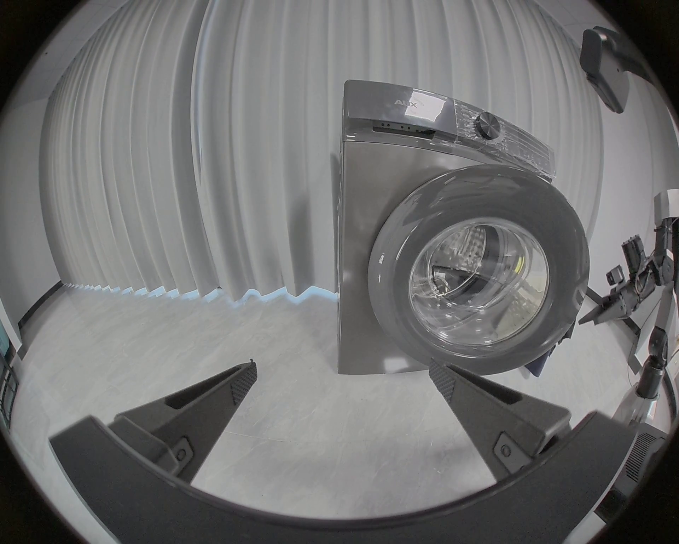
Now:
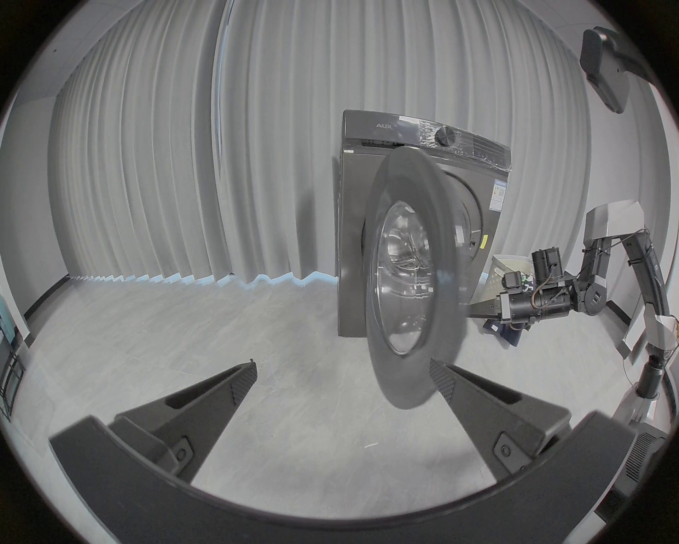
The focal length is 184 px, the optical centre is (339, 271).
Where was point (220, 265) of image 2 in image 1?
[205, 279]
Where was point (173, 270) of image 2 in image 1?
[157, 282]
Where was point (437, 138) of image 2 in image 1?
[478, 127]
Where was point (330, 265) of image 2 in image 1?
[329, 279]
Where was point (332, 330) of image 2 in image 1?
[330, 365]
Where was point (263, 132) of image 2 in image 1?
[248, 125]
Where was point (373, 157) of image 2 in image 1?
[389, 148]
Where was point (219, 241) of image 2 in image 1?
[204, 253]
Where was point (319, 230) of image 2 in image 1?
[316, 240]
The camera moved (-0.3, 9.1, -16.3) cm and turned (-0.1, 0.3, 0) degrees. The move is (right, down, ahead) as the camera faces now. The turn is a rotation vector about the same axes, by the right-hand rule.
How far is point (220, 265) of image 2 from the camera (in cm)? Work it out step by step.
Same point in image 1: (205, 279)
Lens distortion: too large to triangulate
Depth by eye ≈ 115.1 cm
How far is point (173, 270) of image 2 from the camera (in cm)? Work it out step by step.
Same point in image 1: (157, 282)
Lens distortion: too large to triangulate
Depth by eye ≈ 113.4 cm
